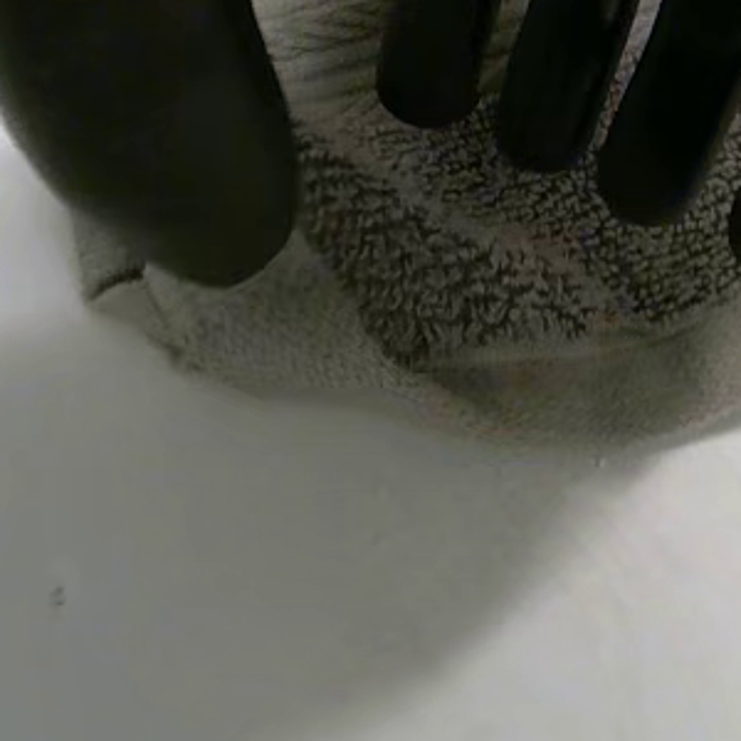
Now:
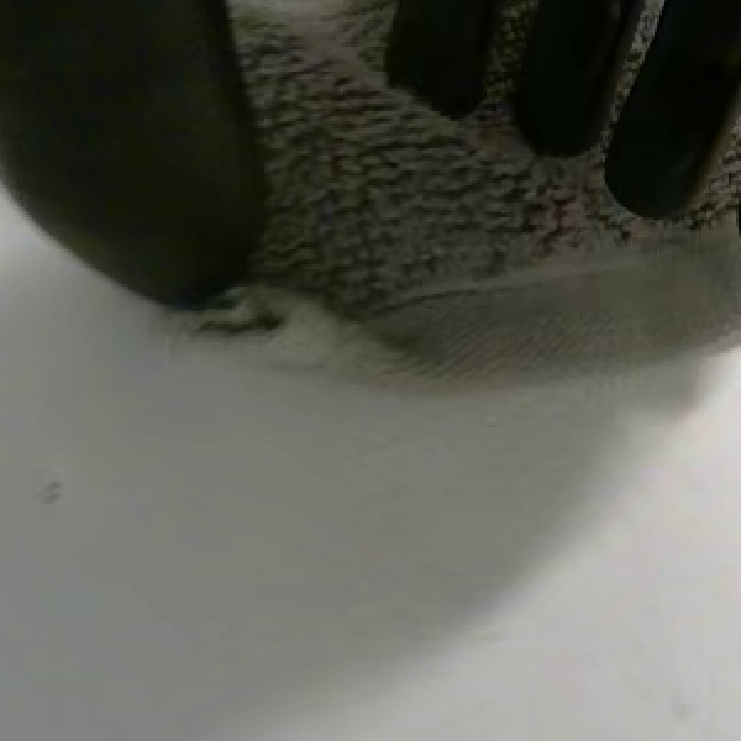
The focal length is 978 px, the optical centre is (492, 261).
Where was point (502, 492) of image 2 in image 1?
[490, 581]
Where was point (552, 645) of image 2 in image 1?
[538, 737]
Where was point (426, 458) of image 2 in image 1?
[416, 548]
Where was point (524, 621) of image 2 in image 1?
[511, 712]
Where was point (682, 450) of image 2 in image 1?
[668, 532]
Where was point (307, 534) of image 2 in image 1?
[299, 630]
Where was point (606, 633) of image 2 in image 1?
[591, 723]
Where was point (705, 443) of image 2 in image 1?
[689, 524]
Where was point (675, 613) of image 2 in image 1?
[659, 700]
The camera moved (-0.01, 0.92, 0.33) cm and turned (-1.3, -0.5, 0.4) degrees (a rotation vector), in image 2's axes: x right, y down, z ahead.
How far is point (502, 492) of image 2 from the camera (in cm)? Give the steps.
Same point in image 1: (490, 581)
Lens distortion: small
With the camera's turn undone = (490, 581) rotated by (1.3, 0.5, -0.4) degrees = (501, 557)
Disparity in y = 557 - 492 = 65 px
Pixels from centre = 557 - 261 = 296 px
Depth = (focal length · move down - pixels from centre · move ahead) / disparity = (978 · 0.92 - 296 · 0.33) / 65 = (899.76 - 97.68) / 65 = 802.08 / 65 = 12.3 cm
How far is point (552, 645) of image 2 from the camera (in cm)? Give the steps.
Same point in image 1: (538, 737)
Lens distortion: small
With the camera's turn undone = (538, 737) rotated by (1.3, 0.5, -0.4) degrees = (549, 710)
Disparity in y = 710 - 645 = 65 px
Pixels from centre = 710 - 261 = 449 px
Depth = (focal length · move down - pixels from centre · move ahead) / disparity = (978 · 0.92 - 449 · 0.33) / 65 = (899.76 - 148.17) / 65 = 751.59 / 65 = 11.6 cm
